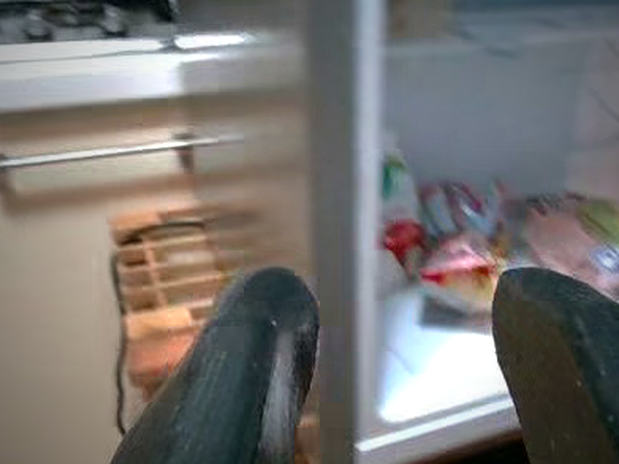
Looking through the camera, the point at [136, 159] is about 682 mm away.
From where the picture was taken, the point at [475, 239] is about 433 mm away.
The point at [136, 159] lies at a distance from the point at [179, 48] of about 129 mm.
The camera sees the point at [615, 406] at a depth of 63 mm.
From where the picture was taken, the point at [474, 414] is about 369 mm away.
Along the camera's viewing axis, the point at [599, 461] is 64 mm out.
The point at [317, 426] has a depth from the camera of 344 mm.
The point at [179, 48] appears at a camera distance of 623 mm.
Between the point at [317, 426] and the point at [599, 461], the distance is 293 mm.
